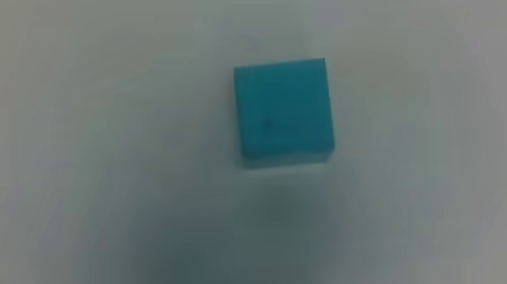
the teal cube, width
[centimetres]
About 4.0 cm

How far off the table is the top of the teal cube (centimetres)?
About 3.0 cm

